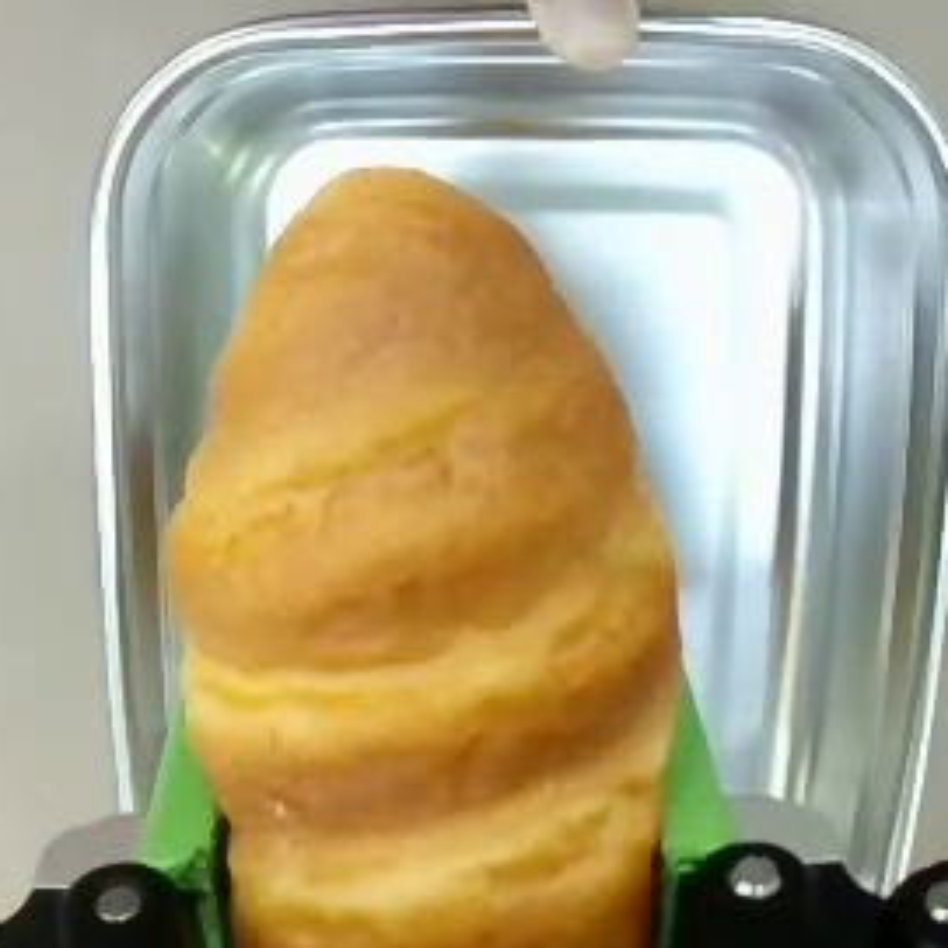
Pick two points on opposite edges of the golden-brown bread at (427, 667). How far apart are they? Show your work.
Real size ~ 4.6 cm
Edges: (184, 650), (676, 686)
Size in pixels = sqrt((676 - 184)**2 + (686 - 650)**2) = 493 px
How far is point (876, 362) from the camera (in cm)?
19.4
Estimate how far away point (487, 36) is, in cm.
17.4
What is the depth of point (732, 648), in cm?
23.3
